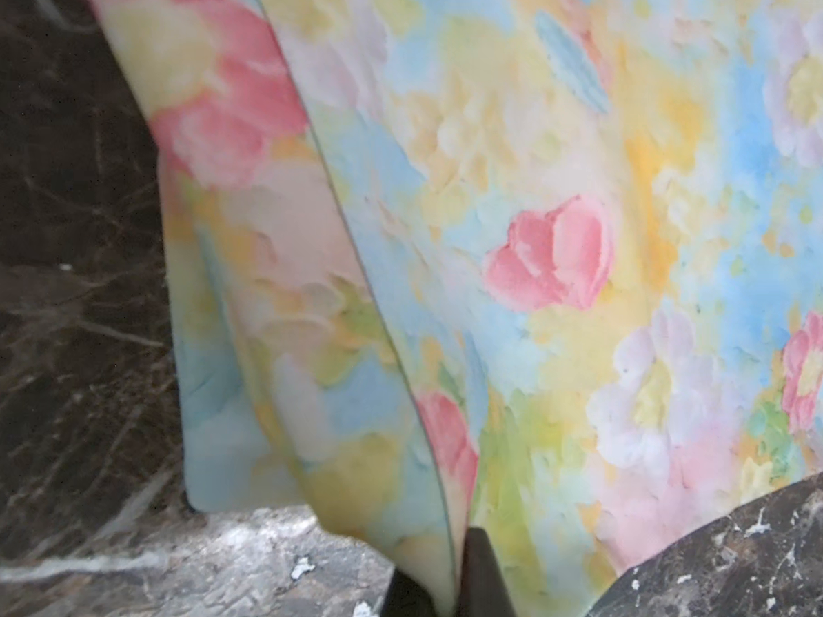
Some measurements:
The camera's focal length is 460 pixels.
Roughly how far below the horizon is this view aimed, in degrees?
About 72 deg.
